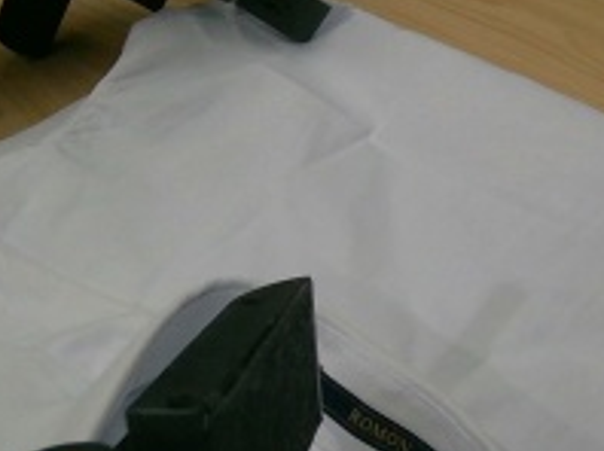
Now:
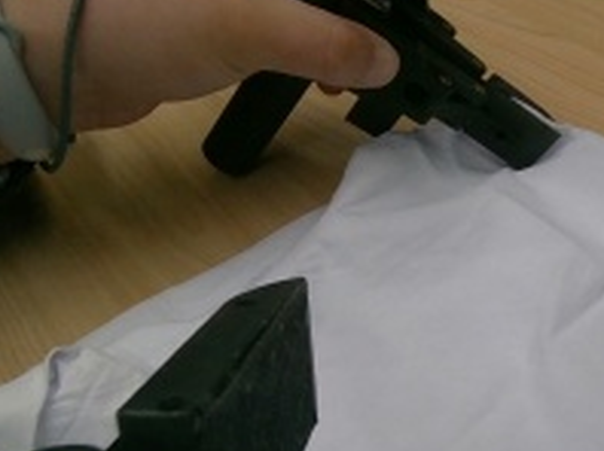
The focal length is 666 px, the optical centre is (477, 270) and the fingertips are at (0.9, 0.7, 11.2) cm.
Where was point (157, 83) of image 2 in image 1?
out of view
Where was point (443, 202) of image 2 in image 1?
[223, 72]
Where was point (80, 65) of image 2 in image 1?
out of view
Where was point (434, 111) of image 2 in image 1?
out of view
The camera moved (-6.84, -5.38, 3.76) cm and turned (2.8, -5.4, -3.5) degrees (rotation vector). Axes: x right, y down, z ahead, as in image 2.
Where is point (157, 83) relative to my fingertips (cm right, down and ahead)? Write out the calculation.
In image 1: out of view, so can't triangulate
Depth ≈ 22.2 cm
Right of the camera = (x - centre x) × depth / focal length = (157 - 477) × 22.2 / 666 = -10.7 cm
Down from the camera = (y - centre y) × depth / focal length = (83 - 270) × 22.2 / 666 = -6.2 cm
From the fingertips = (right, down, depth) - fingertips = (-10.7, -6.2, 22.2) - (0.9, 0.7, 11.2) = (-11.6, -6.9, 11.0) cm
Would the fingertips close on that exact spot? no
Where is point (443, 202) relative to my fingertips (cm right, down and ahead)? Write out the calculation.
In image 1: (223, 72)
Lens distortion: small
With the camera's turn undone = (223, 72) rotated by (-2.8, 5.4, 3.5) degrees = (306, 100)
Parallax in x = 306 - 443 = -137 px
Pixels from centre = 306 - 477 = -171 px
Depth = (focal length × move right - pixels from centre × move ahead) / parallax = (666 × (-6.84) - (-171) × 3.76) / (-137) = (-4555.44 - (-642.96)) / (-137) = -3912.48 / (-137) = 28.6 cm
Right of the camera = (x - centre x) × depth / focal length = (443 - 477) × 28.6 / 666 = -1.5 cm
Down from the camera = (y - centre y) × depth / focal length = (202 - 270) × 28.6 / 666 = -2.9 cm
From the fingertips = (right, down, depth) - fingertips = (-1.5, -2.9, 28.6) - (0.9, 0.7, 11.2) = (-2.4, -3.6, 17.4) cm
Would the fingertips close on that exact spot? no
